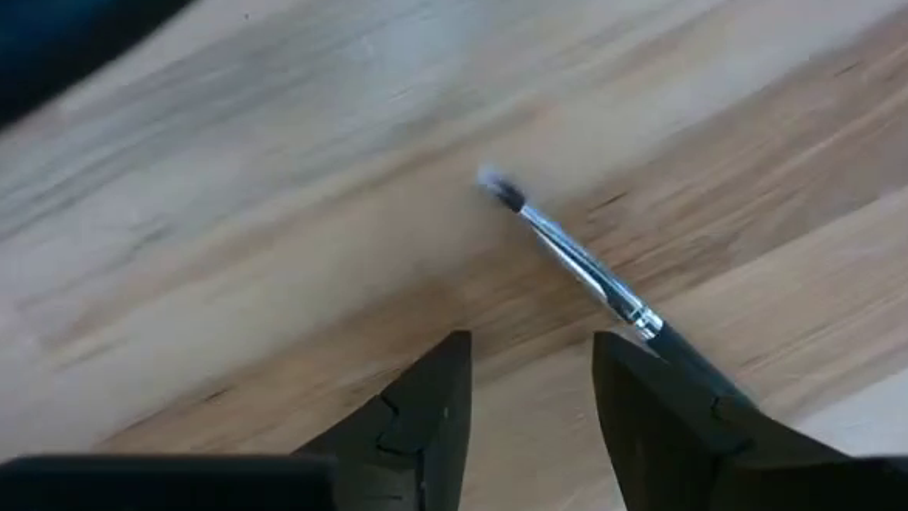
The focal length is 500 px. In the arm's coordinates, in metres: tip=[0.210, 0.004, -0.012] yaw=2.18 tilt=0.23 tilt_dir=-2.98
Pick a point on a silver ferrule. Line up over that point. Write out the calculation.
Silver ferrule: pixel (602, 282)
Where the gripper would land: (530, 346)
Offset right in the picture ≈ 0.016 m
Offset up in the picture ≈ 0.014 m
Picture right, in the arm's axes = (cos(yaw), sin(yaw)) = (cos(2.18), sin(2.18)) = (-0.572, 0.820)
Picture up, in the arm's axes = (-sin(yaw), cos(yaw)) = (-0.820, -0.572)
Move = offset right × picture right + offset up × picture up = 0.016 × (-0.572, 0.820) + 0.014 × (-0.820, -0.572) = (-0.021, 0.005) m
Goal = tip + move = (0.210, 0.004) + (-0.021, 0.005) = (0.189, 0.009) m
Distance to move = √((-0.021)² + 0.005²) = 0.022 m
Lined up before moving (within 0.02 m)? 0.022 ≥ 0.02, so no
